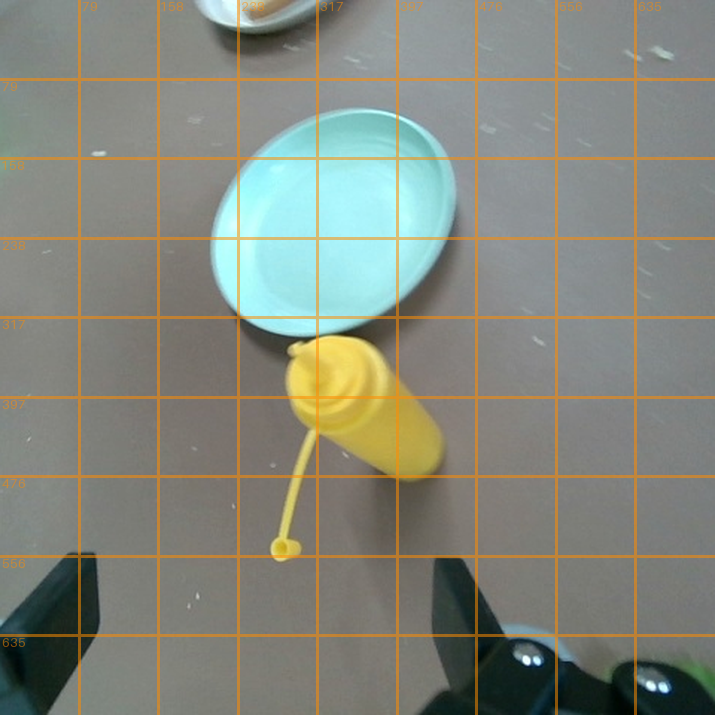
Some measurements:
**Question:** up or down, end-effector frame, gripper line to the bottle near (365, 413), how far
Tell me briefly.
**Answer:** You need 2.5 centimetres up.

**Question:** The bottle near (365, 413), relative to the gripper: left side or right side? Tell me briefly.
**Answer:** The bottle near (365, 413)? right.

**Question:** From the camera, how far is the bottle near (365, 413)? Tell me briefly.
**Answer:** Approximately 25.8 centimetres.

